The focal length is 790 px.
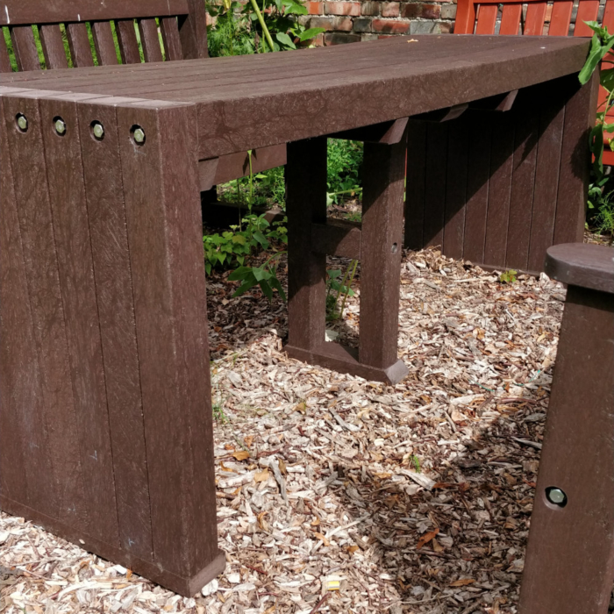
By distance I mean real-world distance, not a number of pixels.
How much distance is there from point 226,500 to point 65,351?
65 centimetres

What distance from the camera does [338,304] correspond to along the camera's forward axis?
3564 mm

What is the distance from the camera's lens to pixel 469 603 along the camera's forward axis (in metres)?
1.85

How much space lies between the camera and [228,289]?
12.2 ft

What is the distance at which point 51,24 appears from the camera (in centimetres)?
315

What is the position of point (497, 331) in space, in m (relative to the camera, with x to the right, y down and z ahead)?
(0.80, 0.10, 3.34)

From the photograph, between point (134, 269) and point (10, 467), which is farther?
point (10, 467)

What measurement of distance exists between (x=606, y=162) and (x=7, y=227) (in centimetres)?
292

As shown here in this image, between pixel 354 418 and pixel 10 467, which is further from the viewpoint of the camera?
pixel 354 418

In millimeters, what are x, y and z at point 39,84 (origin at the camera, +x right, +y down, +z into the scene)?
(-642, -533, 1903)

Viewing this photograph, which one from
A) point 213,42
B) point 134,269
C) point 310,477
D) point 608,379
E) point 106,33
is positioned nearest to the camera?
point 608,379

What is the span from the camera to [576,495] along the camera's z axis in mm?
1175

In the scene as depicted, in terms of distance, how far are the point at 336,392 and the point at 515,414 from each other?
619 millimetres

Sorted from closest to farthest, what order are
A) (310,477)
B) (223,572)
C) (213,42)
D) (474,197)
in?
(223,572) < (310,477) < (474,197) < (213,42)

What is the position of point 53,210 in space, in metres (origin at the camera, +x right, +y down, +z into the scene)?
(-0.55, -0.21, 1.71)

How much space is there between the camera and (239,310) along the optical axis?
138 inches

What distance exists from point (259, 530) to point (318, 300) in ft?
3.53

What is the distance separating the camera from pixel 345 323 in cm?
339

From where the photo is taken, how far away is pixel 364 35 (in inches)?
221

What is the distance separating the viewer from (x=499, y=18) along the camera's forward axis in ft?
15.7

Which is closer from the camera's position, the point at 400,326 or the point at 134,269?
the point at 134,269

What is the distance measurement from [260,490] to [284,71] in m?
1.21

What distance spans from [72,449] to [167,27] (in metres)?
2.39
